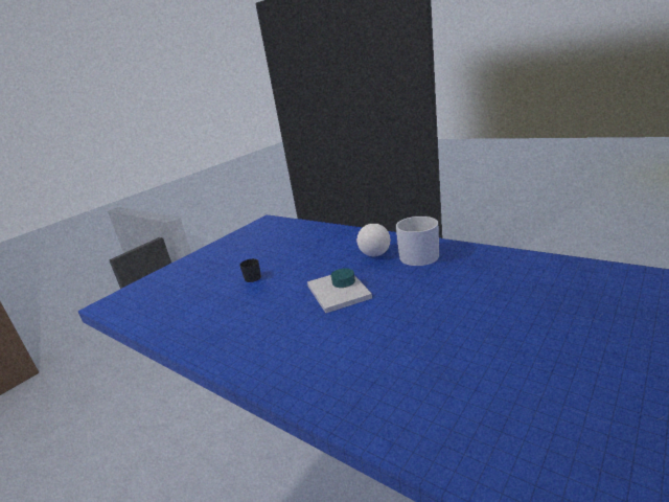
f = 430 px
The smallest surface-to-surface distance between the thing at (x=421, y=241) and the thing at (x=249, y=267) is 277 mm.
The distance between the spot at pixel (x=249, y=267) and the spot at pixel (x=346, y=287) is 205 mm.
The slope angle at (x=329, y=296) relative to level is 0°.
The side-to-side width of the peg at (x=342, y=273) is 42 mm.
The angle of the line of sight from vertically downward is 66°.
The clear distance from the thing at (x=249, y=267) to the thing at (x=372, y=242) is 201 mm.
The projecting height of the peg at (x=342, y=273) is 17 mm.
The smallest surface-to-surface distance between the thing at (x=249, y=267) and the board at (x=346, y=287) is 114 mm.
